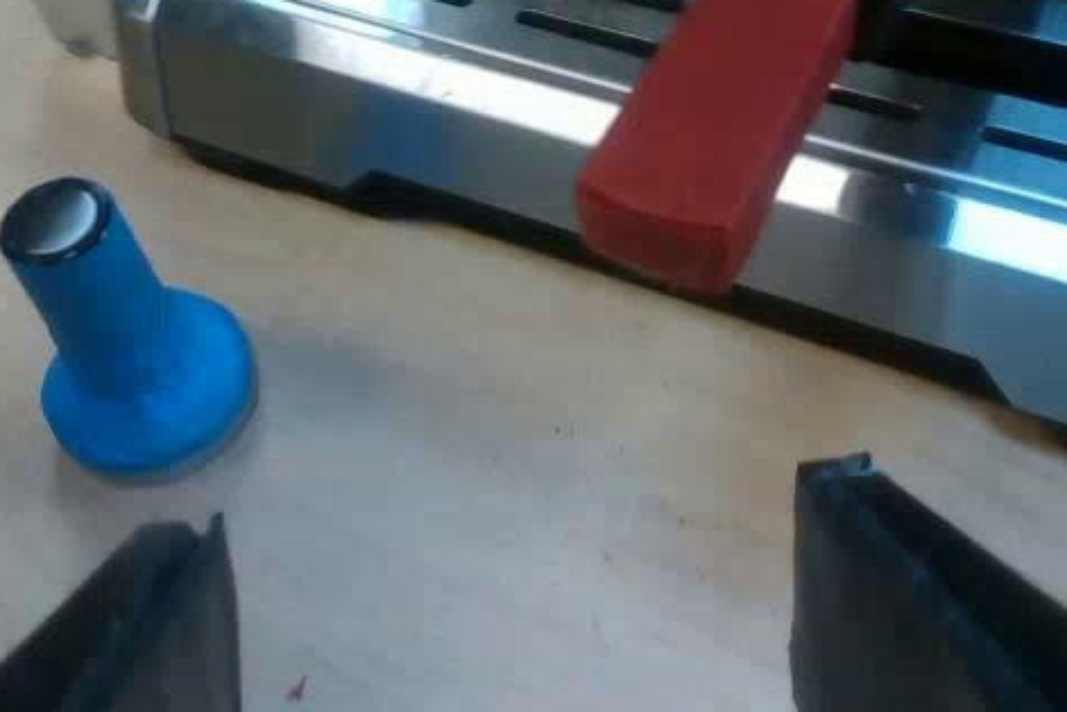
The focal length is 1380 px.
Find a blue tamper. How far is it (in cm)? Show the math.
Location: (150, 384)
Opposite edges: (0, 233), (216, 450)
Size in the image = √((216 − 0)² + (450 − 233)²) = 306 px
Actual size ≈ 7.2 cm
Depth = focal length × actual size / size in the image = 1380 × 7.2 / 306 = 32.5 cm
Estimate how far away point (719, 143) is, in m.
0.169
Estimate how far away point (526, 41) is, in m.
0.324
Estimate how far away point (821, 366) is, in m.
0.325
